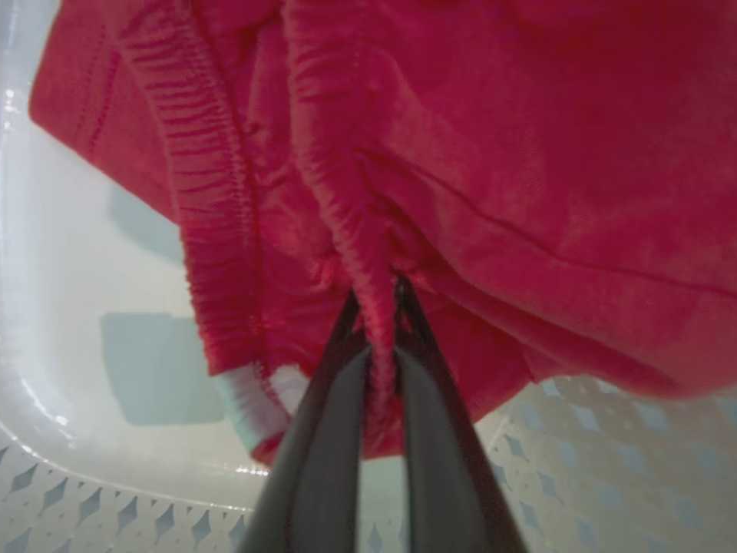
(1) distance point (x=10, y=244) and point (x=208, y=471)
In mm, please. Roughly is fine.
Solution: ~103 millimetres.
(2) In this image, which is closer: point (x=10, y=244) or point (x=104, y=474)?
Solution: Point (x=10, y=244).
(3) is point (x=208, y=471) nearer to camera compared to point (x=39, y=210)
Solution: No.
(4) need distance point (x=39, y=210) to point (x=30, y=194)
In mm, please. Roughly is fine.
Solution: ~5 millimetres.
